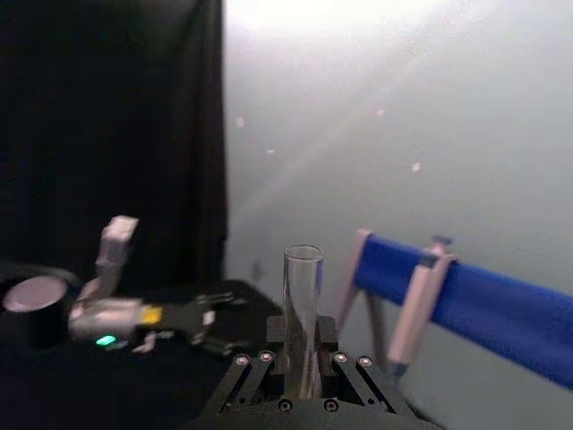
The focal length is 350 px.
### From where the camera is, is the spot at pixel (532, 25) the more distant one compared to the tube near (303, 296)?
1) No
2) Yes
2

